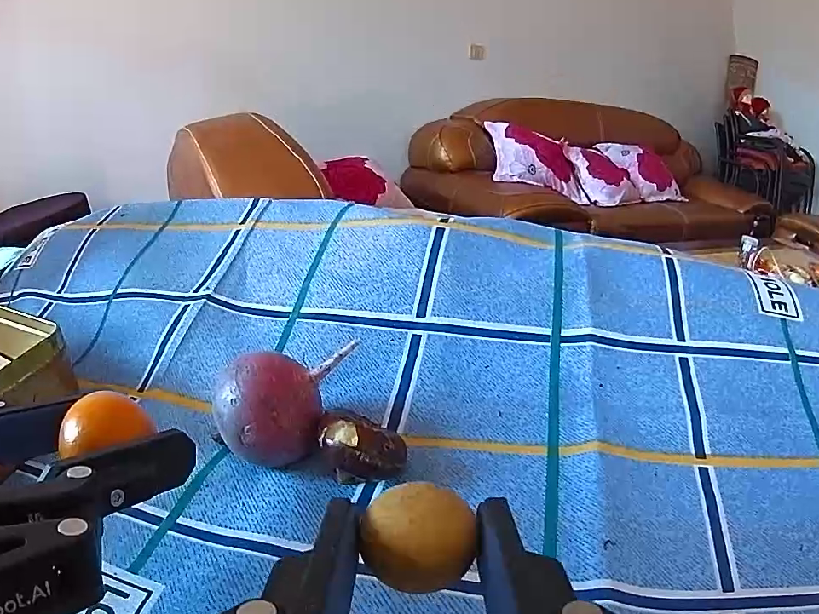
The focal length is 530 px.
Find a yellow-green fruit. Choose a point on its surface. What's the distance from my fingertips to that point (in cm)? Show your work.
Where the fingertips would meet: pixel (416, 522), depth ≈ 12.9 cm
Yellow-green fruit: pixel (418, 536), depth ≈ 10.7 cm
Forward = object depth − fingertip depth = 10.7 − 12.9 = -2.2 cm
Right of the fingertips ≈ 0.0 cm
Down from the fingertips ≈ -0.3 cm
Total distance = √(forward² + right² + down²) = √((-2.2)² + 0.0² + (-0.3)²) = 2.2 cm
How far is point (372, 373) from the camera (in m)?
0.286
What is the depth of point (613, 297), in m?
0.301
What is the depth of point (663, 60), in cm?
289.9
